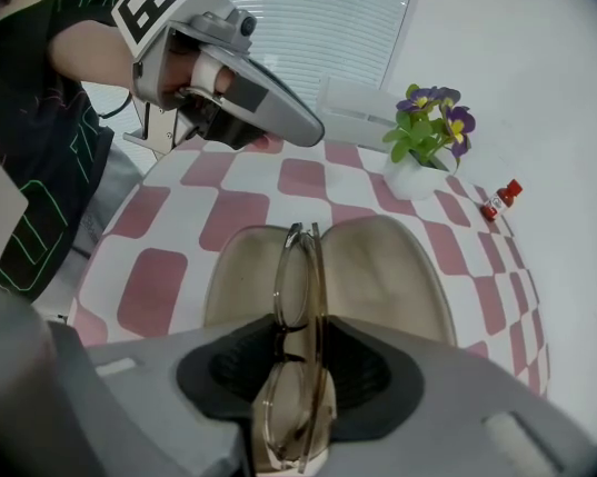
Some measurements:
Operator: 100 cm: is the spot at pixel (366,133) farther than that from the camera?
Options: No | Yes
Robot: No
Operator: Camera distance of the spot at pixel (220,291)?
Options: 13.2 cm | 8.7 cm
Robot: 13.2 cm
Operator: Range to the spot at pixel (318,139)?
Options: 6.1 cm | 24.3 cm | 12.2 cm
Robot: 12.2 cm
Operator: Is the camera closer to the spot at pixel (205,333) than to the spot at pixel (276,224)?
Options: No | Yes
Robot: Yes
Operator: What is the direct line distance between the spot at pixel (314,197) and the spot at pixel (221,287)?
Options: 9.4 cm | 14.3 cm
Robot: 14.3 cm
Operator: Can you tell how far the spot at pixel (221,287) is from the camera?
Options: 13.4 cm | 5.9 cm | 8.9 cm | 20.2 cm
Robot: 13.4 cm
Operator: Judge whether the spot at pixel (314,197) lies more than 10 cm away from the camera.
Options: No | Yes
Robot: Yes
